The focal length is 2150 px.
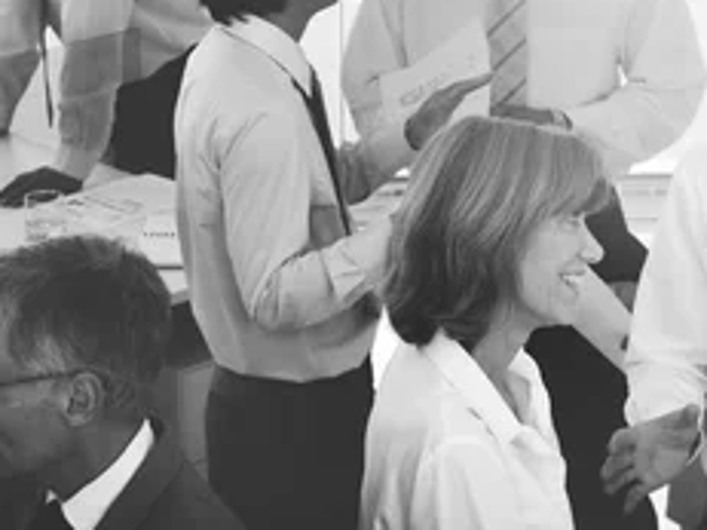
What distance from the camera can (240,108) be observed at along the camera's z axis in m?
3.27

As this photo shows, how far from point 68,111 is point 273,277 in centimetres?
191

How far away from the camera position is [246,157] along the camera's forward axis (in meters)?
3.28

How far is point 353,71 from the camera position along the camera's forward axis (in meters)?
4.03

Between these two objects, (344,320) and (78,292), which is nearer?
(78,292)

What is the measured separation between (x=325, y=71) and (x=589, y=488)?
683cm

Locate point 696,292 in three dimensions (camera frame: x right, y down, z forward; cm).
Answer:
(43, 4, 270)

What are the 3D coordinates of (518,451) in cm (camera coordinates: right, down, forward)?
(18, 20, 234)

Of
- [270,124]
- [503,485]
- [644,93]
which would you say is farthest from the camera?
[644,93]

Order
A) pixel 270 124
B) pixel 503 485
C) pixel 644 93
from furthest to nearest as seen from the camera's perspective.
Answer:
pixel 644 93
pixel 270 124
pixel 503 485

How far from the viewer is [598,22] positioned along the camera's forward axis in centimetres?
397

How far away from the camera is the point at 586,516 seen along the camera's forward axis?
3891 mm

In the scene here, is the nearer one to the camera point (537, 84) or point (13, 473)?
point (13, 473)

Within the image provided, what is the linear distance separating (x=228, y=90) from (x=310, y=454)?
626mm

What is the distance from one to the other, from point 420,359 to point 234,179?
38.7 inches

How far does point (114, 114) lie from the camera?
4982 millimetres

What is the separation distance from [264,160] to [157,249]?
1068mm

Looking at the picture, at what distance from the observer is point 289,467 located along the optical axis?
3493 millimetres

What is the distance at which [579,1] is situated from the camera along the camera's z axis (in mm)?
3943

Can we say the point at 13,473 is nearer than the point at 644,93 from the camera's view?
Yes

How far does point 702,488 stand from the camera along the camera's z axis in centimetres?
295

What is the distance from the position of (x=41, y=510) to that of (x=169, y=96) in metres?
2.59

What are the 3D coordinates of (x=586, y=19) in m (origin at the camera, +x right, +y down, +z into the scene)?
(0.43, -0.45, 3.96)
